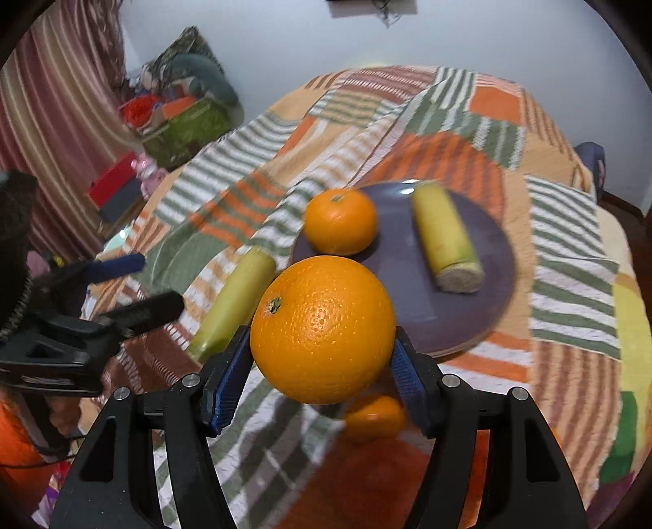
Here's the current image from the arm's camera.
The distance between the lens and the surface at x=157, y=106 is 1.049m.
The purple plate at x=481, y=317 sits 0.144m from the camera.
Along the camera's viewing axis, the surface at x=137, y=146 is 1.180m out.
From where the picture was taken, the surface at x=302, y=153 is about 0.342m away.
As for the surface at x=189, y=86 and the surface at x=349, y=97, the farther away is the surface at x=189, y=86.
